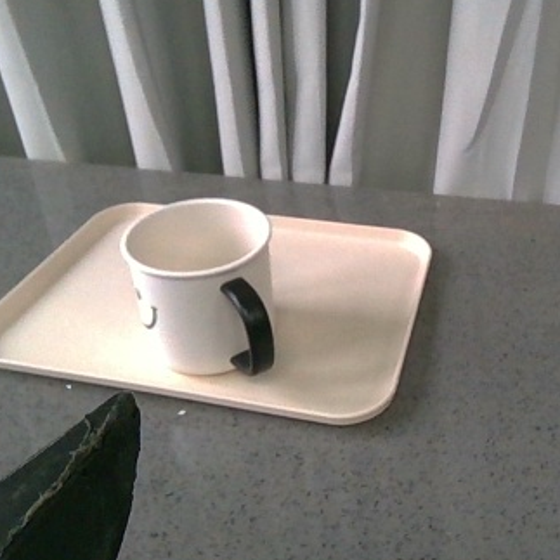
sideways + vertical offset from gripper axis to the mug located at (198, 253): left: 12.9 cm, down: 16.8 cm
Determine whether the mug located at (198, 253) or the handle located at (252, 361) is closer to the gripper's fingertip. the handle
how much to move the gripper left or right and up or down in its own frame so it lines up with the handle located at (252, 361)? left: 8.0 cm, down: 19.4 cm
